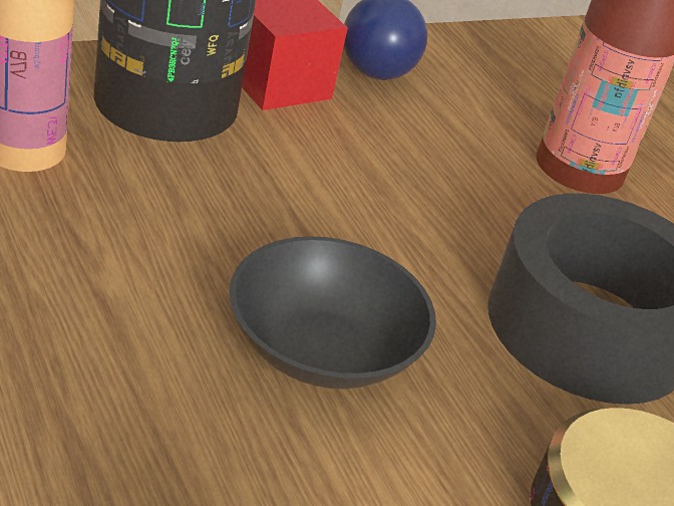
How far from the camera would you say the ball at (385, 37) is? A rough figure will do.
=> 741mm
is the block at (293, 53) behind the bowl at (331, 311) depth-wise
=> yep
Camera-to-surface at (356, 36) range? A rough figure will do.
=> 748mm
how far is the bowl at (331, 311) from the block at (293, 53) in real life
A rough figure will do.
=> 198mm
